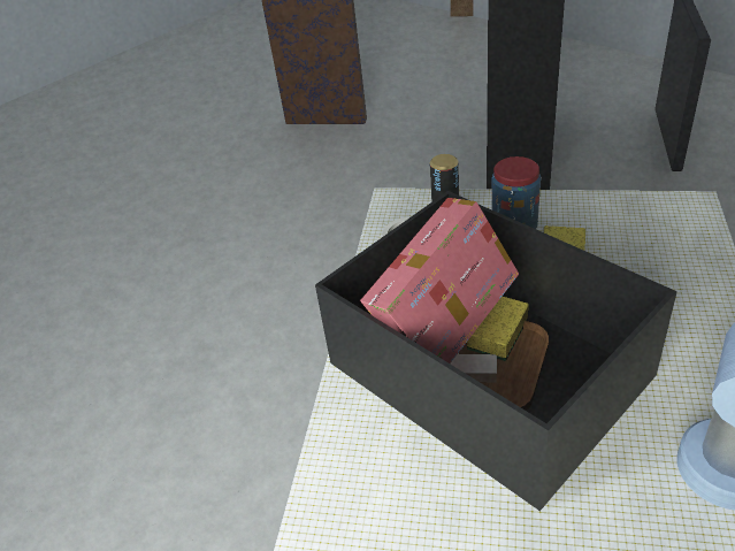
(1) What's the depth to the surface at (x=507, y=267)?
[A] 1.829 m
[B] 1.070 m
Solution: [B] 1.070 m
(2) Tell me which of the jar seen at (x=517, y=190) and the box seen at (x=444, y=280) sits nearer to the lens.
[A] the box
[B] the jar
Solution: [A] the box
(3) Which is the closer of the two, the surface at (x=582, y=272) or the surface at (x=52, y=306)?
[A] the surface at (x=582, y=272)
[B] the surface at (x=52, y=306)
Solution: [A] the surface at (x=582, y=272)
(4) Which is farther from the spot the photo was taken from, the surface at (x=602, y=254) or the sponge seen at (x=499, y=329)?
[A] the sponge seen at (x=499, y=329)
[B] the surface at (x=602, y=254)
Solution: [B] the surface at (x=602, y=254)
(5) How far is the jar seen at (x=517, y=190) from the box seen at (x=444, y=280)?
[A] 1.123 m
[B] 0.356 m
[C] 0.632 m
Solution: [B] 0.356 m
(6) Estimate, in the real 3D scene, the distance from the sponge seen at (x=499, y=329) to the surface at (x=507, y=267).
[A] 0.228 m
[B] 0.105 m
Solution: [B] 0.105 m
